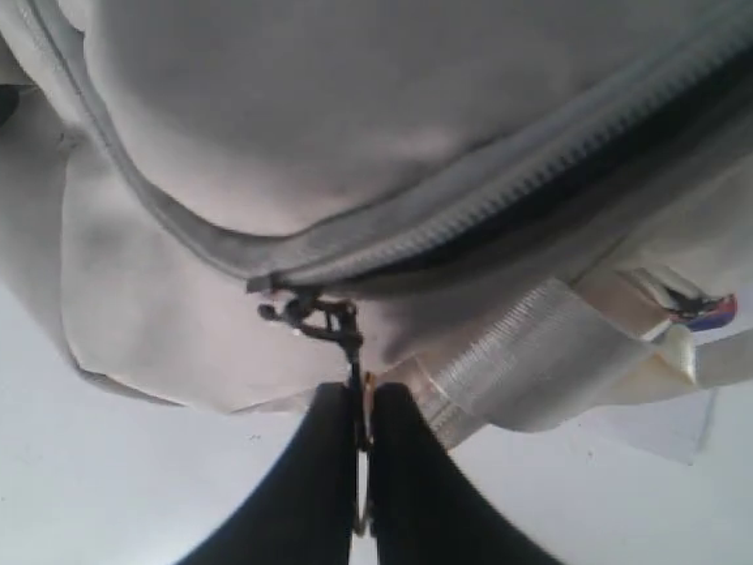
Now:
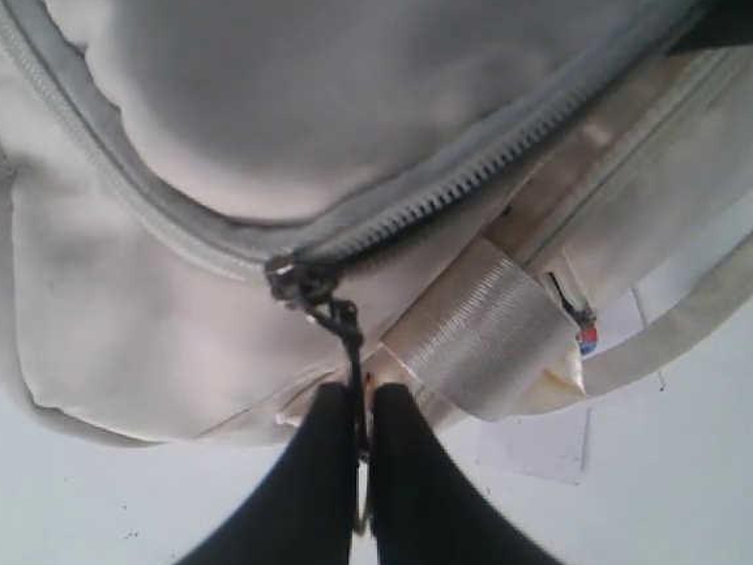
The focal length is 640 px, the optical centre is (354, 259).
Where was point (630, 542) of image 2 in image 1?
[745, 535]
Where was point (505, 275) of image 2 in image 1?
[549, 295]
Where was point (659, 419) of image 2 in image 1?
out of view
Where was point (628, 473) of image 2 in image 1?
out of view
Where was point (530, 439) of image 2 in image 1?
[642, 410]
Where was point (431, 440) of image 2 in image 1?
on the gripper
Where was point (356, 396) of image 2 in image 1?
on the gripper
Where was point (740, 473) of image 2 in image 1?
out of view
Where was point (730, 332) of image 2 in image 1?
out of view
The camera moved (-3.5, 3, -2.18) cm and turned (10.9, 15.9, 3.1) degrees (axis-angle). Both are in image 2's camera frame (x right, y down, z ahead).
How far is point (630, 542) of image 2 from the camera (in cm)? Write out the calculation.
Match in image 1: (745, 535)
Lens distortion: small
With the camera's turn undone = (745, 535) rotated by (-10.9, -15.9, -3.1) degrees = (573, 630)
Parallax in y = 630 - 542 = 88 px
Pixels from centre = 630 - 259 = 371 px
Depth = (focal length * move down - pixels from centre * move ahead) / parallax = (640 * 3 - 371 * (-2.18)) / 88 = (1920 - (-808.78)) / 88 = 2728.78 / 88 = 31.0 cm
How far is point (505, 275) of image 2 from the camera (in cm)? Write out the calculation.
Match in image 1: (549, 295)
Lens distortion: small
With the camera's turn undone = (549, 295) rotated by (-10.9, -15.9, -3.1) degrees = (373, 410)
Parallax in y = 410 - 275 = 135 px
Pixels from centre = 410 - 259 = 151 px
Depth = (focal length * move down - pixels from centre * move ahead) / parallax = (640 * 3 - 151 * (-2.18)) / 135 = (1920 - (-329.18)) / 135 = 2249.18 / 135 = 16.7 cm
